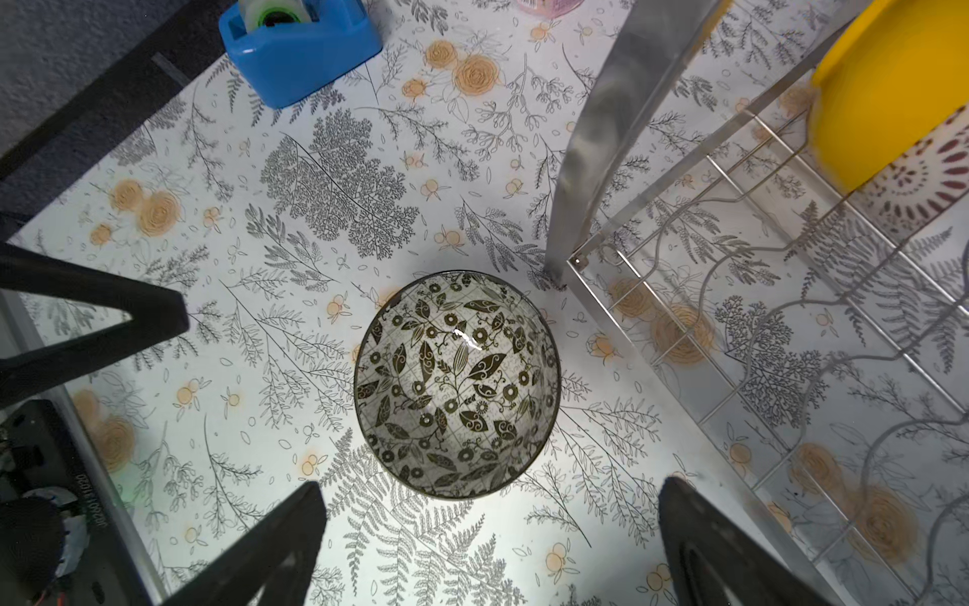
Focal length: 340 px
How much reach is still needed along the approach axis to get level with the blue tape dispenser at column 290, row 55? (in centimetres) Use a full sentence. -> The remaining forward travel before the fingers are even with the blue tape dispenser at column 290, row 55 is 27.5 cm.
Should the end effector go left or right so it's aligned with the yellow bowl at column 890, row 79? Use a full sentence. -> With the gripper as reference, the yellow bowl at column 890, row 79 sits to the right.
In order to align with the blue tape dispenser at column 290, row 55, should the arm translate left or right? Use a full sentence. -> The side of the gripper that the blue tape dispenser at column 290, row 55 is on is the left.
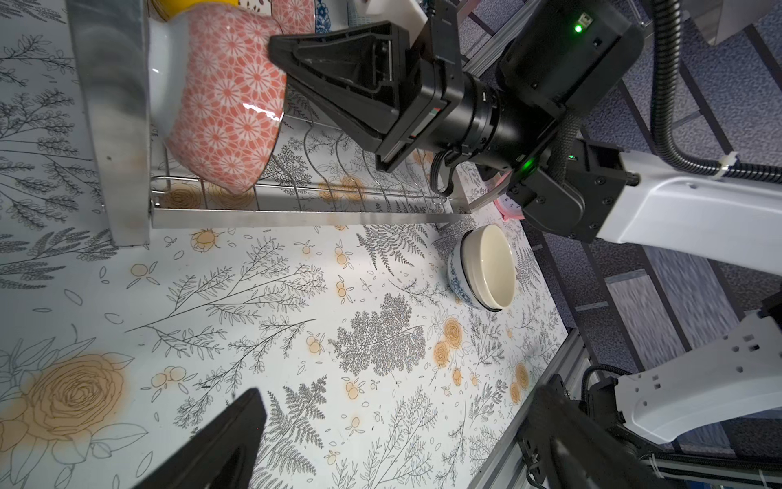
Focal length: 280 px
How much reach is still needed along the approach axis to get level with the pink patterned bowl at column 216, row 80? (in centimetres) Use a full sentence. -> The remaining forward travel before the fingers are even with the pink patterned bowl at column 216, row 80 is 10.8 cm.
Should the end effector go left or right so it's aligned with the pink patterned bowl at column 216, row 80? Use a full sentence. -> With the gripper as reference, the pink patterned bowl at column 216, row 80 sits to the left.
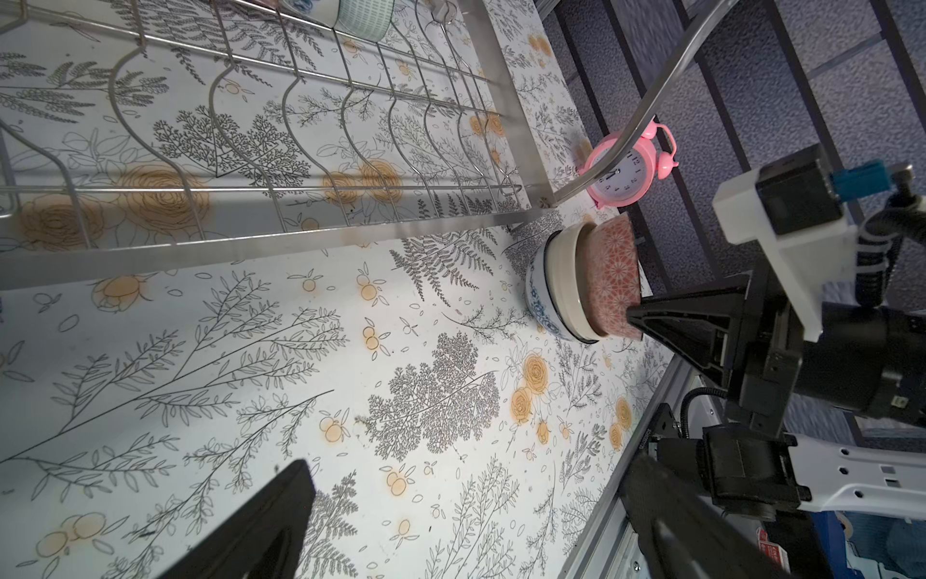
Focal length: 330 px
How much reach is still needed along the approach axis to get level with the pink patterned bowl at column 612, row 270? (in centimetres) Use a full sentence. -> The remaining forward travel before the fingers are even with the pink patterned bowl at column 612, row 270 is 19.2 cm.
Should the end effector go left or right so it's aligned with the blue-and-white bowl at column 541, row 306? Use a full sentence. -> With the gripper as reference, the blue-and-white bowl at column 541, row 306 sits to the right.
